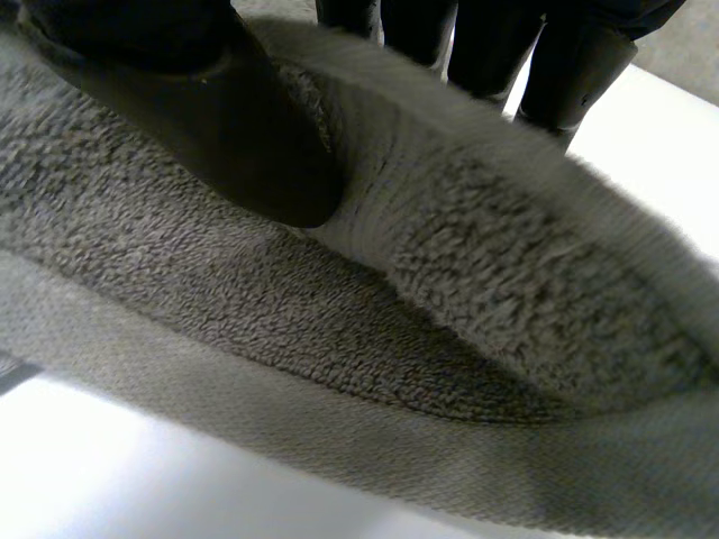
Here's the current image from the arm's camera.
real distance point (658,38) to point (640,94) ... 164 millimeters
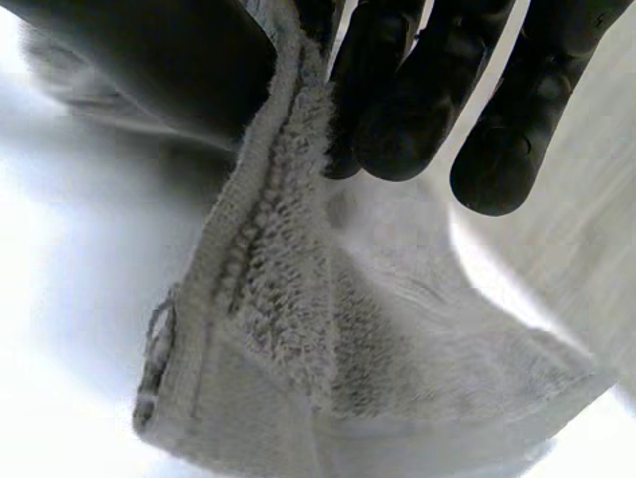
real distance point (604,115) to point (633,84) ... 44 millimeters
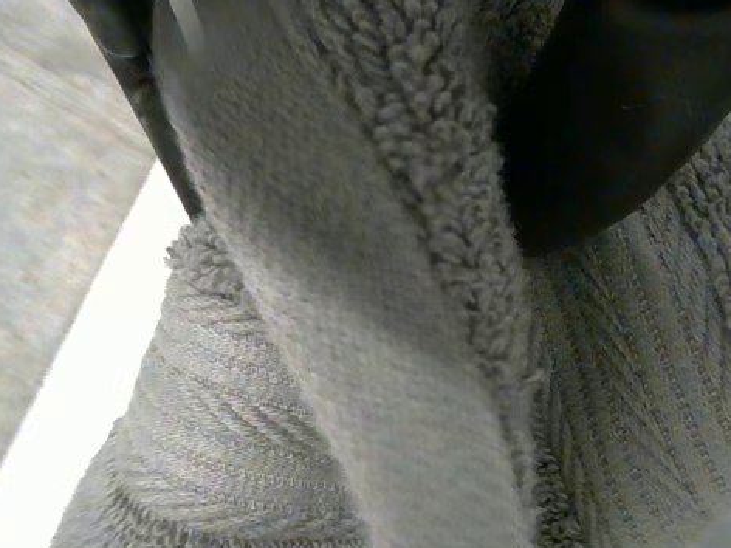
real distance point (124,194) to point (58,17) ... 159 millimeters
